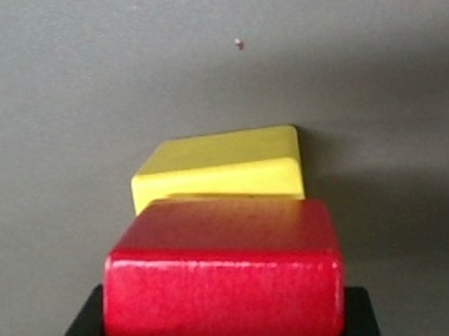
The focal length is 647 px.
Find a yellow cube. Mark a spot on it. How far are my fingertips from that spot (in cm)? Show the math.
Where the fingertips would meet: pixel (229, 321), depth ≈ 16.4 cm
Yellow cube: pixel (216, 168), depth ≈ 18.8 cm
Forward = object depth − fingertip depth = 18.8 − 16.4 = 2.4 cm
Right of the fingertips ≈ -0.5 cm
Down from the fingertips ≈ -3.6 cm
Straight-line distance = √(forward² + right² + down²) = √(2.4² + (-0.5)² + (-3.6)²) = 4.4 cm
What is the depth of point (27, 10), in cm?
23.0
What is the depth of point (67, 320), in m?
0.247
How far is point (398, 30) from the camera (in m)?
0.228
